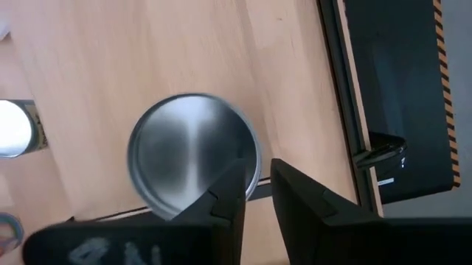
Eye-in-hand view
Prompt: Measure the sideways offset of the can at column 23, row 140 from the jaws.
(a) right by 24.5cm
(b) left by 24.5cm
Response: (b) left by 24.5cm

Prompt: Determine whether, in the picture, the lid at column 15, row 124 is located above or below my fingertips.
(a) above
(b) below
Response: (a) above

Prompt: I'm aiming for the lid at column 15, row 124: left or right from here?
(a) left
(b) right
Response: (a) left

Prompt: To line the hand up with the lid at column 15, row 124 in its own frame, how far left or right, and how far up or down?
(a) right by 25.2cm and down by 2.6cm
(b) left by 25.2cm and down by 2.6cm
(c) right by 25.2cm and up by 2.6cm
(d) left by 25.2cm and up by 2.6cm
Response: (b) left by 25.2cm and down by 2.6cm

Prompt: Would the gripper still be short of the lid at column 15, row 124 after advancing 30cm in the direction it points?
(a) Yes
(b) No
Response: (b) No

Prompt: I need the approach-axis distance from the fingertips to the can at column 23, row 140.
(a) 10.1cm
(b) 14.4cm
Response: (b) 14.4cm

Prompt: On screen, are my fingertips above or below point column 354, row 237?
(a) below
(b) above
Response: (b) above

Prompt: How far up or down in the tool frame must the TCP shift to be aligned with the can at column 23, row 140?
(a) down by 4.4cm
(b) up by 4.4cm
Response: (a) down by 4.4cm

